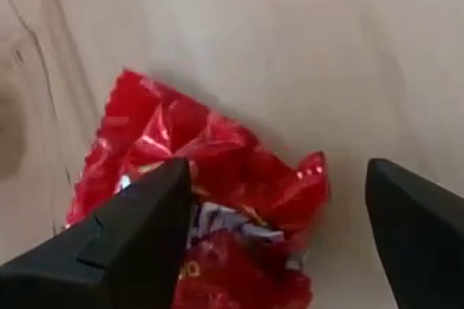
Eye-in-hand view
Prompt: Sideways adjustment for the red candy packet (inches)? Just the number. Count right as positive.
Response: -0.4

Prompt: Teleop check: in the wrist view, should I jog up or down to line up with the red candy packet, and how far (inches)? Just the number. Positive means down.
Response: 0.8

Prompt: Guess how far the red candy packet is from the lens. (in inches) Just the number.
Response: 4.1

